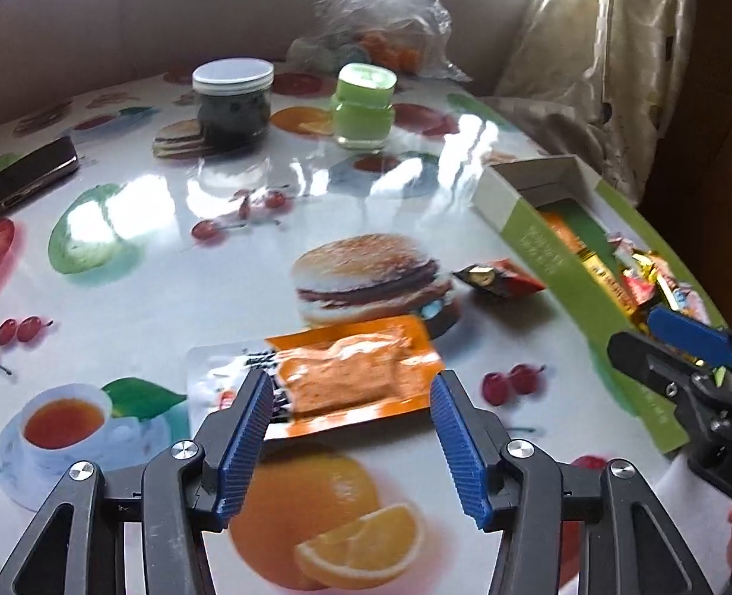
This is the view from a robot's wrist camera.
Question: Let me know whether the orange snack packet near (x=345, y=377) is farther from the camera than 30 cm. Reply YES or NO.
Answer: NO.

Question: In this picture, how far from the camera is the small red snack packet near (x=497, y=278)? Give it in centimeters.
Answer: 19.7

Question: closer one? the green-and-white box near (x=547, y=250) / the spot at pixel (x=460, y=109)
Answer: green-and-white box near (x=547, y=250)

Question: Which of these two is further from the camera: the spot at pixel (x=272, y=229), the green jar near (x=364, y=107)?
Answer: green jar near (x=364, y=107)

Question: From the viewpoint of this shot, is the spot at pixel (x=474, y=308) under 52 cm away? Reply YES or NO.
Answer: YES.

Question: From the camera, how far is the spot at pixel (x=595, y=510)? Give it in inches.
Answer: 2.4

